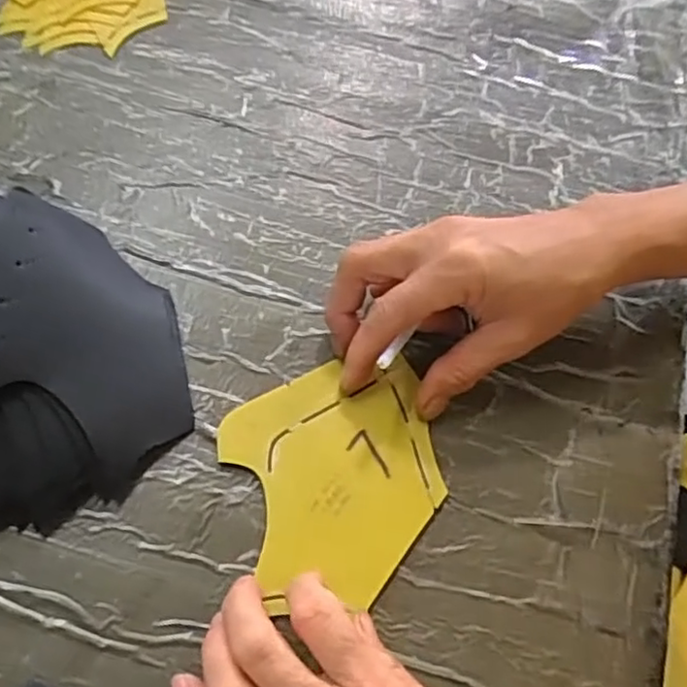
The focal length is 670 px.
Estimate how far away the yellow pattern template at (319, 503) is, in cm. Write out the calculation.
Endpoints: (296, 377), (370, 608)
Real size ~ 11.6 cm
Apparent size = sqrt((370 - 296)**2 + (608 - 377)**2) = 243 px
Distance from the camera = focal length * real size / apparent size = 670 * 11.6 / 243 = 32.0 cm
